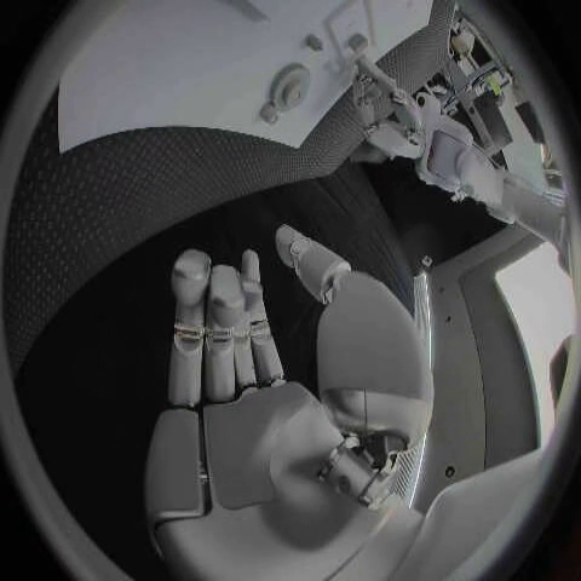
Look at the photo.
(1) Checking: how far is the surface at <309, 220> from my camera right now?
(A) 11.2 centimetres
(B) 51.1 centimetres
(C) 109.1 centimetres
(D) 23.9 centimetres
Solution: C
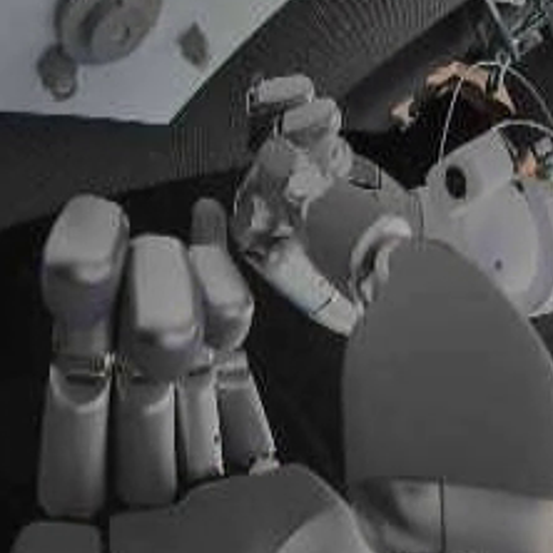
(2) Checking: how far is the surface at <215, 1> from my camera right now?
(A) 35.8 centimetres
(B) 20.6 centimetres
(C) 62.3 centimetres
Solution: B
